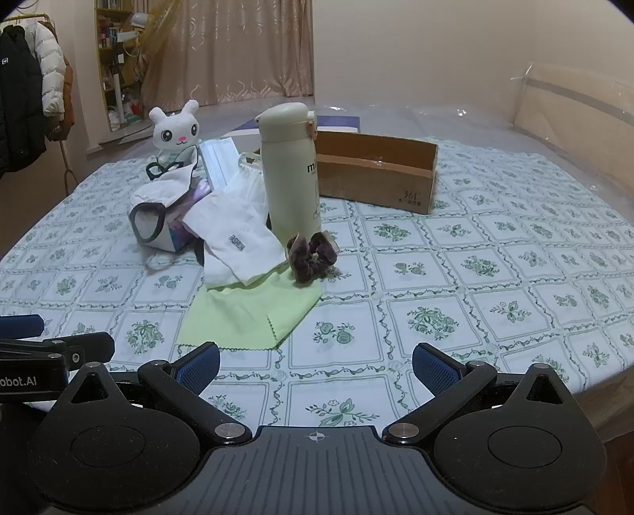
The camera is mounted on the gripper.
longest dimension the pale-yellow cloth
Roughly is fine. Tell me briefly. Roughly 6 inches.
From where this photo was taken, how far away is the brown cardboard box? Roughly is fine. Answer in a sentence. I'd estimate 17 inches.
